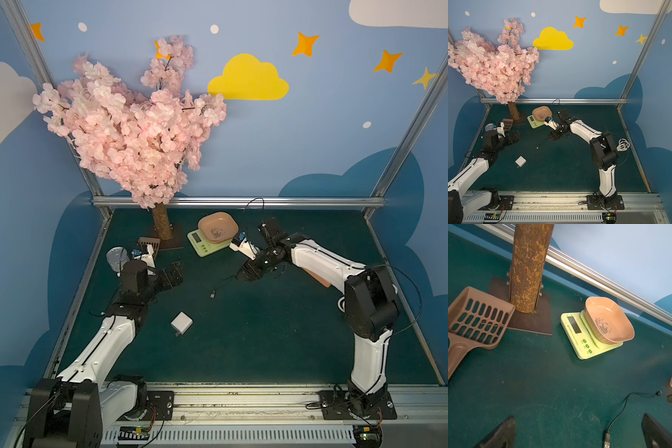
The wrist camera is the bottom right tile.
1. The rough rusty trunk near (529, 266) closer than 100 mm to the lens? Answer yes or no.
no
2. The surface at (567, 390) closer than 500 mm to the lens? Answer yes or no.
yes
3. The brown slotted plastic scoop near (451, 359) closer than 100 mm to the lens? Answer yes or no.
no
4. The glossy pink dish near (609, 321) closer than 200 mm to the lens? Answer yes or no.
no
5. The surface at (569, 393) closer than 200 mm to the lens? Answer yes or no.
no
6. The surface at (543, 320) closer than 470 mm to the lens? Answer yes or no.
yes
